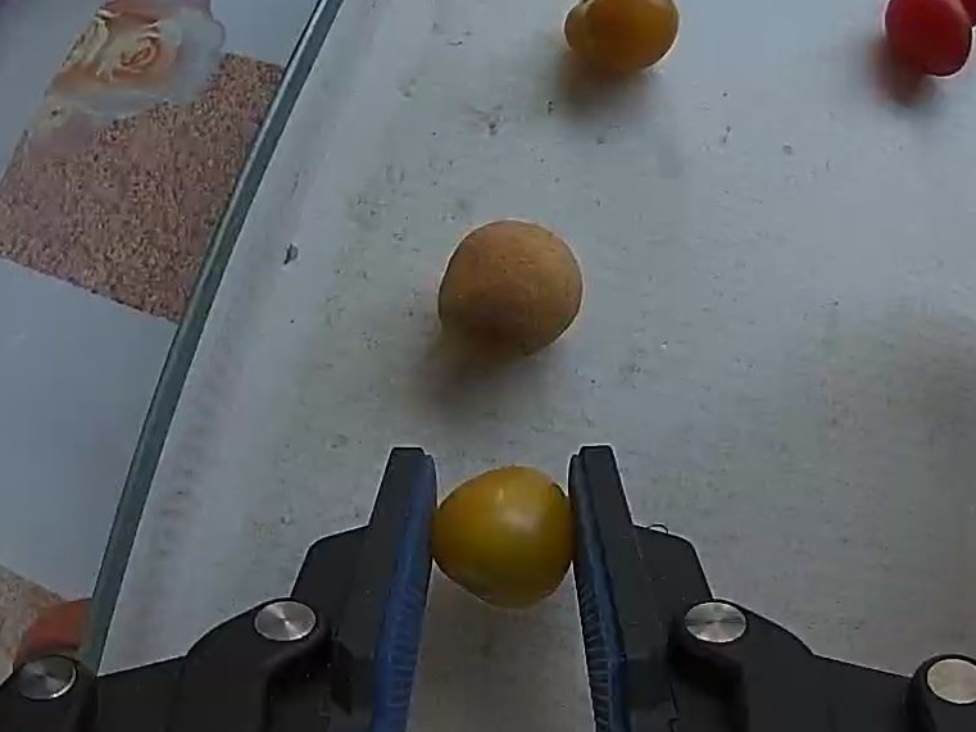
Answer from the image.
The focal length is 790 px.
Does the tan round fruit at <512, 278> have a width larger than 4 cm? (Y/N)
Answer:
N
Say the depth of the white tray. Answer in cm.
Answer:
14.8 cm
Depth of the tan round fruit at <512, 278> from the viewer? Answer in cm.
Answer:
13.1 cm
